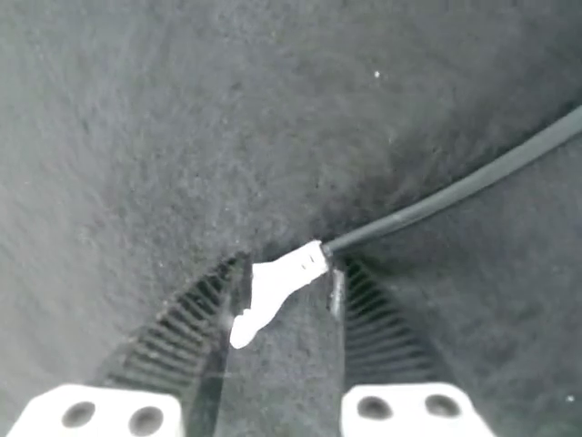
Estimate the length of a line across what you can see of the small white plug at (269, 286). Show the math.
Actual size ~ 1.3 cm
Edge pixels: (251, 266), (283, 301)
Size in the image = sqrt((283 - 251)**2 + (301 - 266)**2) = 47 px
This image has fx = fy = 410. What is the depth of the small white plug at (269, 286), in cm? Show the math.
Depth = focal length * actual size / size in the image = 410 * 1.3 / 47 = 11.3 cm
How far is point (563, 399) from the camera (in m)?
0.103
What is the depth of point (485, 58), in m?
0.083
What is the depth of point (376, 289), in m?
0.101
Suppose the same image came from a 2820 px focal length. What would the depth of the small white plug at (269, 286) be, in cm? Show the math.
Depth = focal length * actual size / size in the image = 2820 * 1.3 / 47 = 78.0 cm
